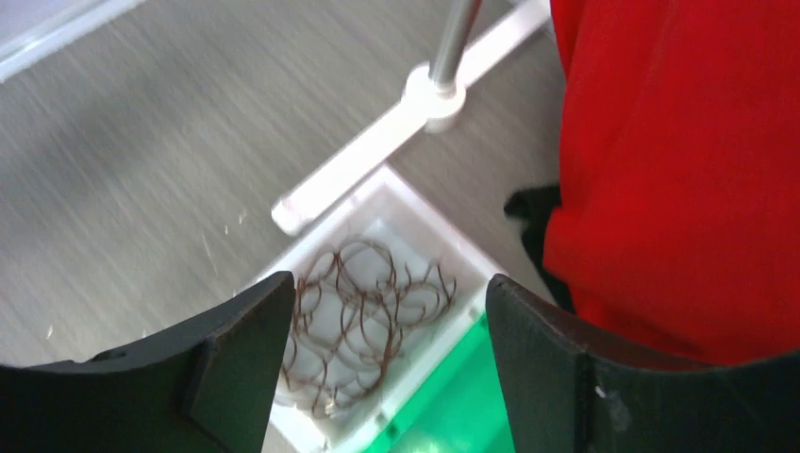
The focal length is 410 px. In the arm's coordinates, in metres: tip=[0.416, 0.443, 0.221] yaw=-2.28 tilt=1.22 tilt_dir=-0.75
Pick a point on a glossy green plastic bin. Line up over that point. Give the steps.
Glossy green plastic bin: pixel (451, 420)
Going straight down, the gripper lands at: (362, 333)
Offset right in the image ≈ 0.072 m
Offset up in the image ≈ -0.066 m
Image right, in the arm's axes = (cos(yaw), sin(yaw)) = (cos(-2.28), sin(-2.28)) = (-0.651, -0.759)
Image up, in the arm's axes = (-sin(yaw), cos(yaw)) = (0.759, -0.651)
Move = offset right · image right + offset up · image up = 0.072 · (-0.651, -0.759) + (-0.066) · (0.759, -0.651) = (-0.097, -0.012) m
Target = tip + move = (0.416, 0.443) + (-0.097, -0.012) = (0.319, 0.431) m
Length of the move = √((-0.097)² + (-0.012)²) = 0.098 m
Lined up before the move (within 0.02 m)? 0.098 ≥ 0.02, so no
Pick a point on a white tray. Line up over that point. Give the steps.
White tray: pixel (384, 214)
Going straight down, the gripper lands at: (362, 333)
Offset right in the image ≈ 0.015 m
Offset up in the image ≈ 0.095 m
Image right, in the arm's axes = (cos(yaw), sin(yaw)) = (cos(-2.28), sin(-2.28)) = (-0.651, -0.759)
Image up, in the arm's axes = (-sin(yaw), cos(yaw)) = (0.759, -0.651)
Move = offset right · image right + offset up · image up = 0.015 · (-0.651, -0.759) + 0.095 · (0.759, -0.651) = (0.062, -0.073) m
Target = tip + move = (0.416, 0.443) + (0.062, -0.073) = (0.478, 0.370) m
Length of the move = √(0.062² + (-0.073)²) = 0.096 m
Lined up before the move (within 0.02 m)? 0.096 ≥ 0.02, so no
